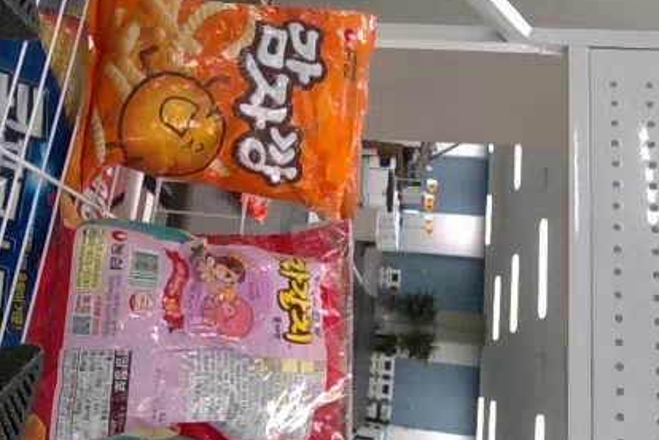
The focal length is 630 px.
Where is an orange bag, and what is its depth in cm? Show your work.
Location: (242, 98)
Opposite edges: (89, 71), (365, 105)
Size in pixels = sqrt((365 - 89)**2 + (105 - 71)**2) = 278 px
Physical size ~ 20.5 cm
Depth = focal length * physical size / size in pixels = 630 * 20.5 / 278 = 46.5 cm
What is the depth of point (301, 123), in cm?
46.3
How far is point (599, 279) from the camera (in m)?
0.43
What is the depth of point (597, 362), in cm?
41.9
